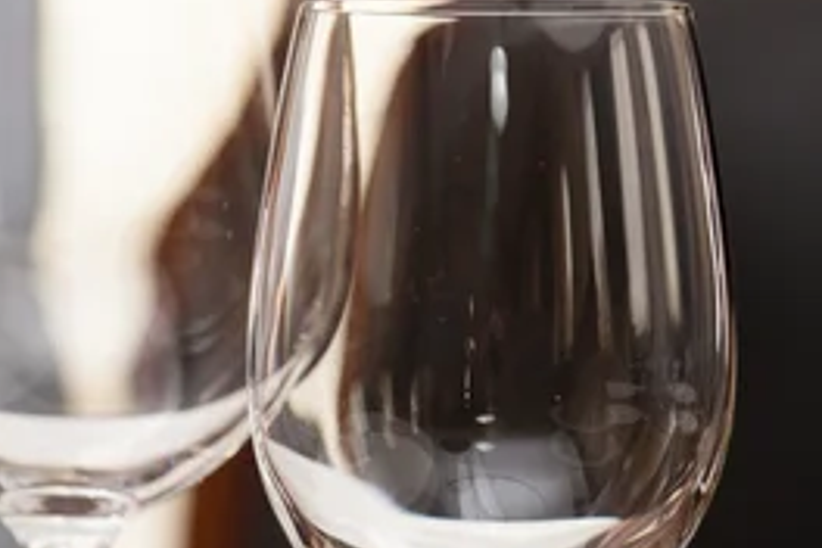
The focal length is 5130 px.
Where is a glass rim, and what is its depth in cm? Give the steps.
Position in the image: (499, 7)
Edges: (303, 4), (689, 7)
Apparent span = √((689 - 303)² + (7 - 4)²) = 386 px
True span ≈ 6.1 cm
Distance = focal length × true span / apparent span = 5130 × 6.1 / 386 = 81.1 cm
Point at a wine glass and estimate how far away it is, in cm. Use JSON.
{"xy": [487, 456], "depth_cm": 80.5}
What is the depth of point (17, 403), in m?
0.912
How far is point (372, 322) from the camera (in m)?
0.808
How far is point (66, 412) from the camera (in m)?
0.914
